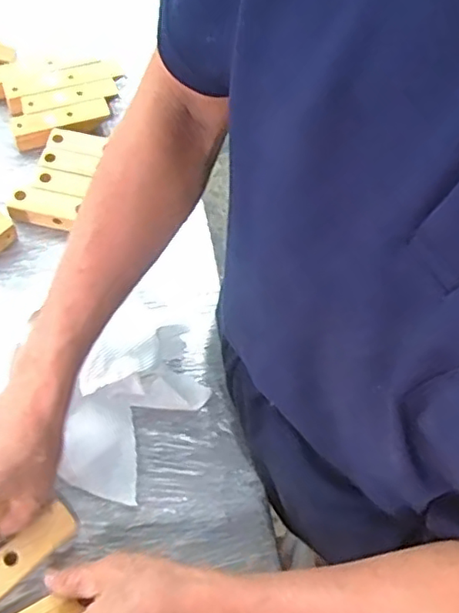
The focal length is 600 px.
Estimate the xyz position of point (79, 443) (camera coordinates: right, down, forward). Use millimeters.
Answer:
(-120, 109, 477)

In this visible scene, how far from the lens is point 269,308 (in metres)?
0.330

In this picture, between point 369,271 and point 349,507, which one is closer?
point 369,271

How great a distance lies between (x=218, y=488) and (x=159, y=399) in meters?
0.084

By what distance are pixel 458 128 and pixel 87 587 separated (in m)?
0.350

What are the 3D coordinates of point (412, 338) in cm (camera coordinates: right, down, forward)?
(7.4, 1.2, 25.8)

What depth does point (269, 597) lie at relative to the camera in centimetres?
34.8

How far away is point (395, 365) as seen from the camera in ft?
0.906

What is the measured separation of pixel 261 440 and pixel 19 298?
0.817ft

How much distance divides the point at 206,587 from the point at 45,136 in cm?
43.5

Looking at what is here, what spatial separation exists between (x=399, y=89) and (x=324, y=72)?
3.6 cm

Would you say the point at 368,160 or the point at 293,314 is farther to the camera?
the point at 293,314

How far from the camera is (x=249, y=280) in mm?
341

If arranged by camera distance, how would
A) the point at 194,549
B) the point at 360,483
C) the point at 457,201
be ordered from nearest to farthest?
1. the point at 457,201
2. the point at 360,483
3. the point at 194,549

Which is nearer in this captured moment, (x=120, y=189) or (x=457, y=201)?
(x=457, y=201)

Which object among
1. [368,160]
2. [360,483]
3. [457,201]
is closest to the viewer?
[457,201]

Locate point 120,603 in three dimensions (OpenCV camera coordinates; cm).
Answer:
(-6.6, 17.6, 36.7)

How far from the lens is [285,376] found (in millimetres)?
351

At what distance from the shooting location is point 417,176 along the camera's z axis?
0.217m

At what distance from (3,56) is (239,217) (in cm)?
43.6

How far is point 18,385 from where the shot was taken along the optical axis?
0.390 m

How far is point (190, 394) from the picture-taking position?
510 millimetres

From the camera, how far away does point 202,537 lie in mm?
474
